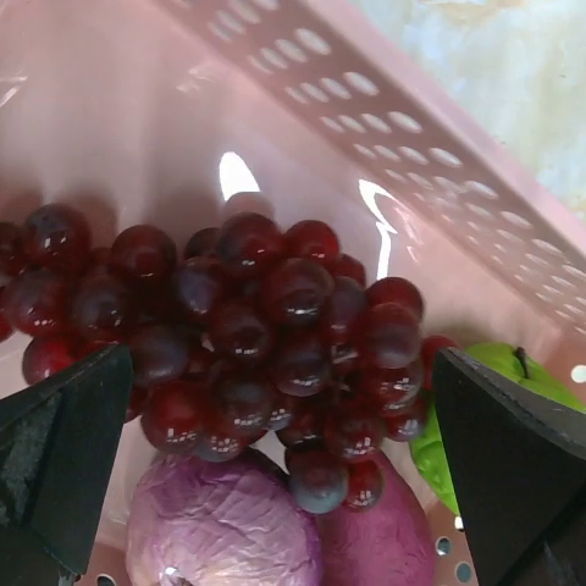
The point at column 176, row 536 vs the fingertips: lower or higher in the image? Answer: lower
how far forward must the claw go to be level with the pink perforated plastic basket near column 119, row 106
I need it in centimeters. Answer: 7.7 cm
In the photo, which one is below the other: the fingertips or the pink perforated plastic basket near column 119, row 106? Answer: the fingertips
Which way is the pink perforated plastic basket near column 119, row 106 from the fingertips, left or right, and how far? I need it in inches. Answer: left: 2.1 in
